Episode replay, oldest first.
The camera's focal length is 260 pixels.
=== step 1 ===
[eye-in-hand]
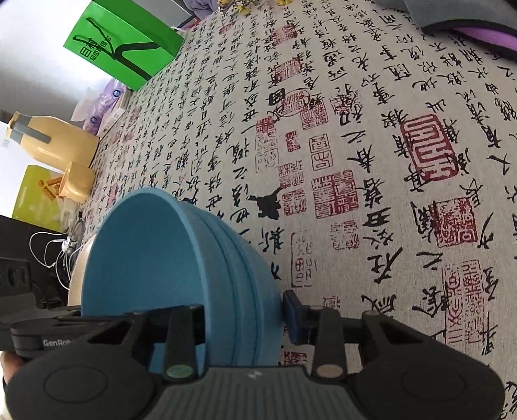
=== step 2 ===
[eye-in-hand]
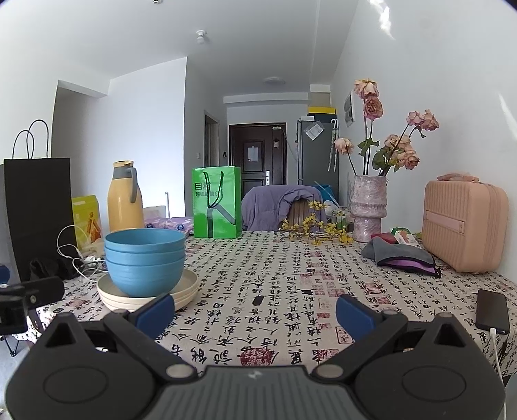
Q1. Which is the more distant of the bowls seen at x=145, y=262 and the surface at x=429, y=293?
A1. The surface at x=429, y=293

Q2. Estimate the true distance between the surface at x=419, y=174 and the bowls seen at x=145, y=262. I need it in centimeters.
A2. 117.7 cm

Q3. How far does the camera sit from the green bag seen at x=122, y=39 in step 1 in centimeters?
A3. 41.7 cm

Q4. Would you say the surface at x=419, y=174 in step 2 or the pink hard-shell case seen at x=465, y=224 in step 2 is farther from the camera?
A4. The surface at x=419, y=174 in step 2

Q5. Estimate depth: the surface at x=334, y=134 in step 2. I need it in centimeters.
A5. 315.3 cm

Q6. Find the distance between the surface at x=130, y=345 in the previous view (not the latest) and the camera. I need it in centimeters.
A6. 6.0 cm

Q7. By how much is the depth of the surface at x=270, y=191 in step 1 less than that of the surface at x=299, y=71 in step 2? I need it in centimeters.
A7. 317.9 cm

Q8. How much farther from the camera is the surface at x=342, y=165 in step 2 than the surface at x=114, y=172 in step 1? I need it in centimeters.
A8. 256.8 cm

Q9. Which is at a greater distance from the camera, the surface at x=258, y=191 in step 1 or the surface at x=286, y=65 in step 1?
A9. The surface at x=286, y=65 in step 1

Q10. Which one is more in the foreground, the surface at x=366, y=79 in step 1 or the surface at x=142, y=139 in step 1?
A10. The surface at x=366, y=79 in step 1

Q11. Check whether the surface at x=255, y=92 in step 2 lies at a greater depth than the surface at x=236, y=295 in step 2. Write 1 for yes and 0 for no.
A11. 1

